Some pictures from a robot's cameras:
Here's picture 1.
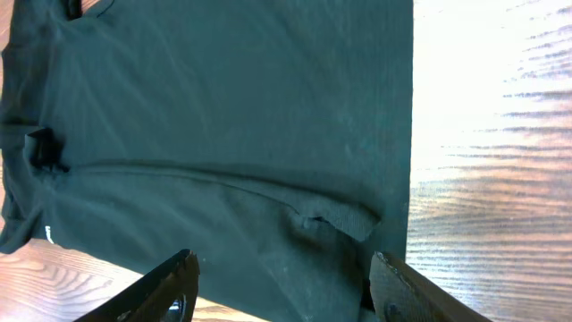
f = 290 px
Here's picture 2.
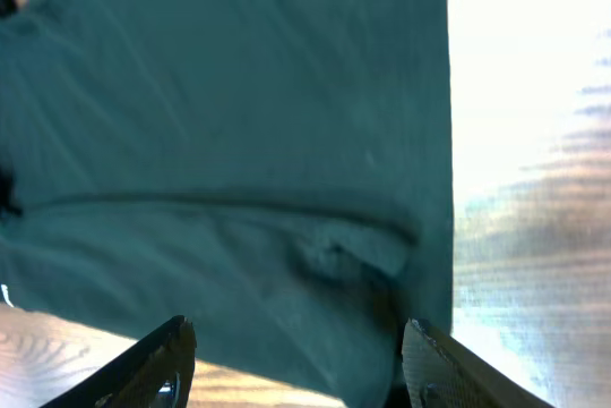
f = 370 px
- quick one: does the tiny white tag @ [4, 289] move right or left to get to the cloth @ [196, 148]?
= right
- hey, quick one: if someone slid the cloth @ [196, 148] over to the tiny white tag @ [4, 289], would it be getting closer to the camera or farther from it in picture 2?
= farther
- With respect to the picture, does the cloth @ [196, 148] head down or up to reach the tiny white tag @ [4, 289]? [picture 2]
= down
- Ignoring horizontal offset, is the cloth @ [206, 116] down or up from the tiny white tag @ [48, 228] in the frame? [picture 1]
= up
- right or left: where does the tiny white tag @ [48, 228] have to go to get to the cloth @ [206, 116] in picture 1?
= right
